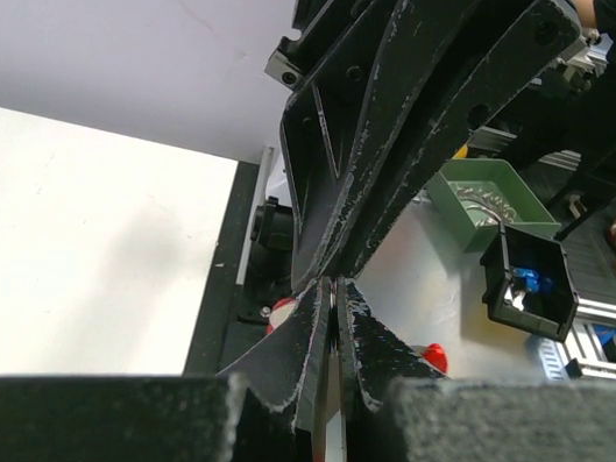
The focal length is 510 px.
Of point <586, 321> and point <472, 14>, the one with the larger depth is point <586, 321>.
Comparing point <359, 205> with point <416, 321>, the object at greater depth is point <416, 321>.
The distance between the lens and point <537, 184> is 262.7 centimeters.
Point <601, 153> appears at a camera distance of 175.7 centimeters.
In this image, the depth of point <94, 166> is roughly 81.2 centimeters.
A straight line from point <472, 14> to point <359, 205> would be 6.9 centimeters long.
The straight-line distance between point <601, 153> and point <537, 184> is 88.6 centimeters.
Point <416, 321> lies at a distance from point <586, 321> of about 32.7 centimeters.
